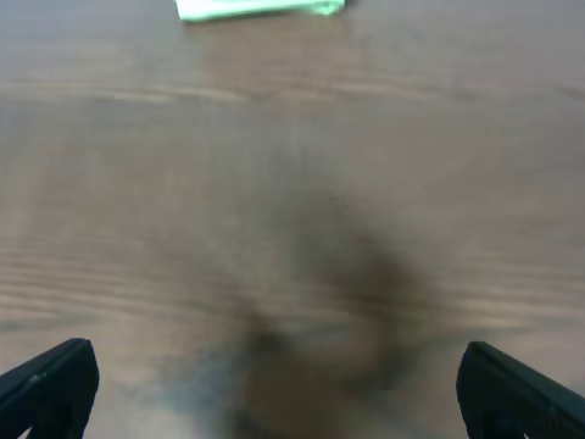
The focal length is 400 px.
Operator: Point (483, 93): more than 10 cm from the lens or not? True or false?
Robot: true
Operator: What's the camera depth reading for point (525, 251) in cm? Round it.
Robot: 24 cm
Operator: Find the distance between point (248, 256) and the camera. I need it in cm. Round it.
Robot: 24 cm
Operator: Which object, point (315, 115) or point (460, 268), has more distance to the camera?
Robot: point (315, 115)
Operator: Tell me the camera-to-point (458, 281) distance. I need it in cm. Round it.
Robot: 23 cm
